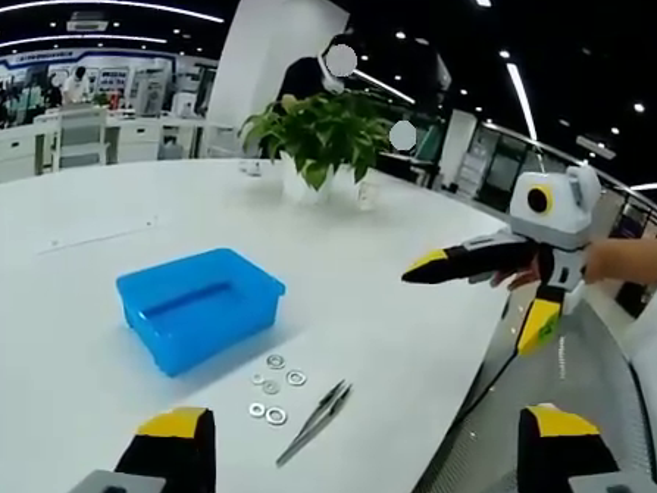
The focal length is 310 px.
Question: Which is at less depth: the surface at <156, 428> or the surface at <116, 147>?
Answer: the surface at <156, 428>

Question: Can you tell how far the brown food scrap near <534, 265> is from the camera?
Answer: The camera can't see the brown food scrap from here.

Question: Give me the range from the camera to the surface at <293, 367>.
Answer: 30.5 centimetres

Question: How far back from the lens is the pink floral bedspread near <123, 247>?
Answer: I can't tell, because I don't see any pink floral bedspread.

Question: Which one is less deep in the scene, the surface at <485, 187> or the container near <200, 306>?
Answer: the container near <200, 306>

